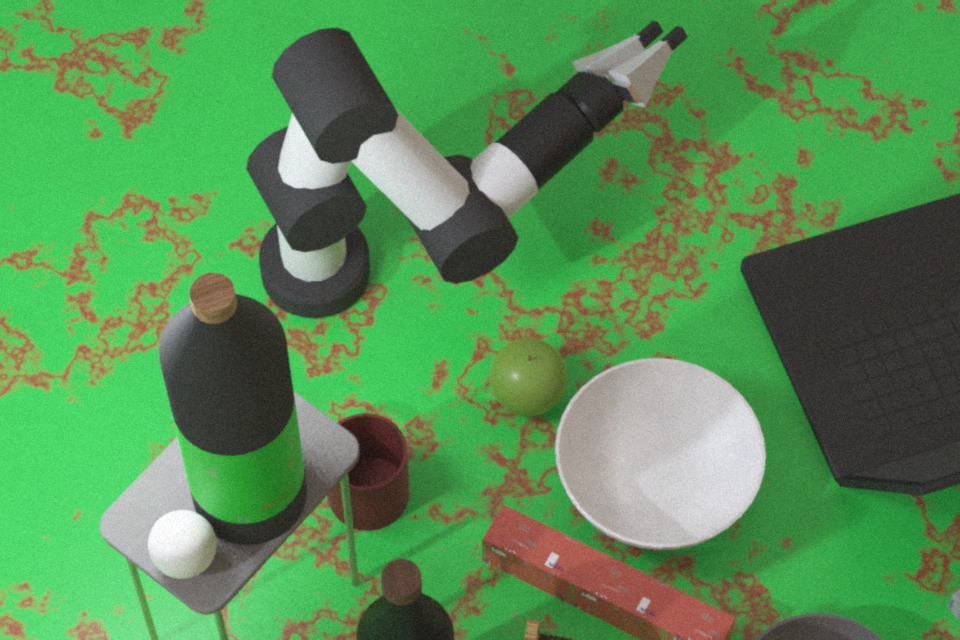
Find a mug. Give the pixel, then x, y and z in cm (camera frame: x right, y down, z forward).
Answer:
(375, 474), at (-9.2, 13.7, 218.0)

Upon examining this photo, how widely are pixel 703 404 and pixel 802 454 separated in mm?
99

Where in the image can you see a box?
[598,582]

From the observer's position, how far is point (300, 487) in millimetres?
1852

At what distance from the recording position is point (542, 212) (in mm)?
2316

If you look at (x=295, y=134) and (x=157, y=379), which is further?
(x=157, y=379)

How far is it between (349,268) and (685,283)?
31.1 centimetres

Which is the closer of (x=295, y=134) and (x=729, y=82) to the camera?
(x=295, y=134)

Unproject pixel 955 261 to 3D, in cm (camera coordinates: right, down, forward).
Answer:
(43.9, -5.4, 227.7)

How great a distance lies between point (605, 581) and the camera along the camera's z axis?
2.084 meters

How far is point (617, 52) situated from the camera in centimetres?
223.0

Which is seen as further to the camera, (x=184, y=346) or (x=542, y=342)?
(x=542, y=342)

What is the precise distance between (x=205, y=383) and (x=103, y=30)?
84.5 cm

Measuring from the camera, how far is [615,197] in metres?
2.325

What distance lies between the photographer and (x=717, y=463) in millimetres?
2179

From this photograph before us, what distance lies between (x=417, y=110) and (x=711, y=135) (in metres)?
0.283

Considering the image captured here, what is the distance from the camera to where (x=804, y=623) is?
207.5 centimetres

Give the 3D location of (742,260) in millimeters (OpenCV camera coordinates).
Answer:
(243, -55, 2279)

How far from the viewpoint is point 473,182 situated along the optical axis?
2146mm
